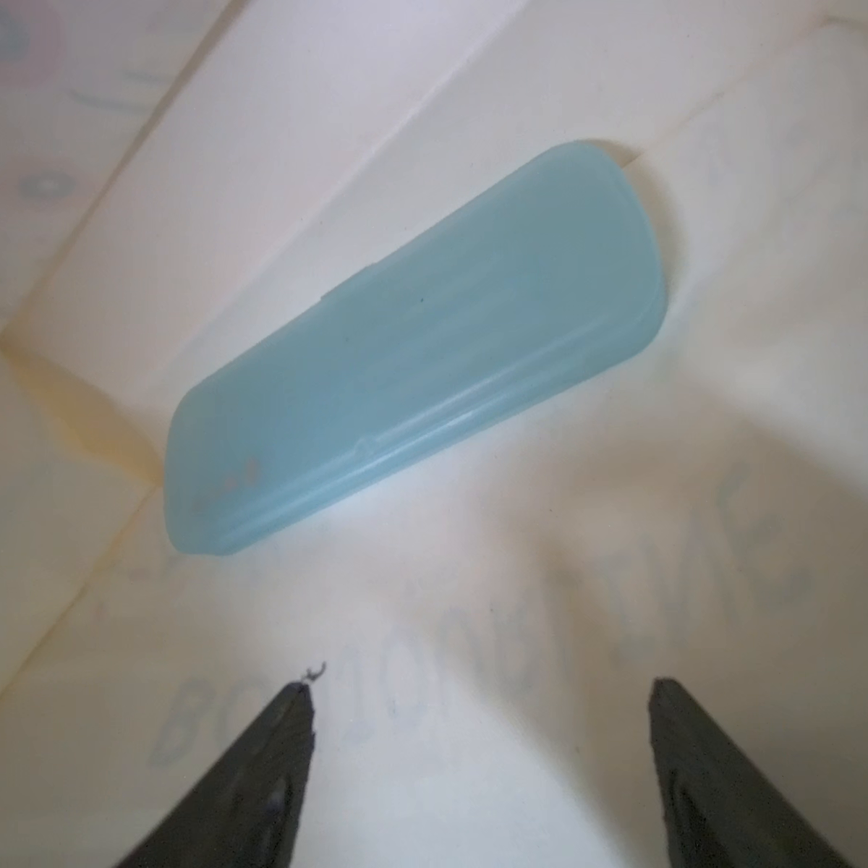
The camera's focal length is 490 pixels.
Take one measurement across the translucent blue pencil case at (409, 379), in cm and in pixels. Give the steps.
Physical size ≈ 8.1 cm
Opposite edges: (356, 274), (443, 447)
Apparent size = √((443 − 356)² + (447 − 274)²) = 194 px
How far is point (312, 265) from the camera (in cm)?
21.7
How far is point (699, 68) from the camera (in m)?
0.175
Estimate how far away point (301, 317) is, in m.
0.218
